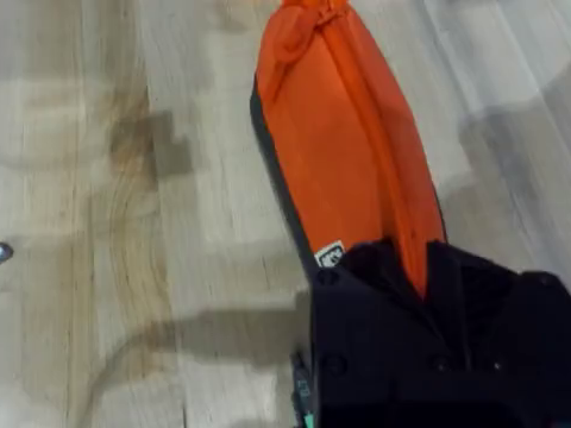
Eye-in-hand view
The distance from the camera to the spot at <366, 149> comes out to 20.5 cm.
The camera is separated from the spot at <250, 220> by 28.7 cm.
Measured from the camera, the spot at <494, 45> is 32.6 cm away.
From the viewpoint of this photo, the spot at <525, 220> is 27.6 cm away.
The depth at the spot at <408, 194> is 19.6 cm.
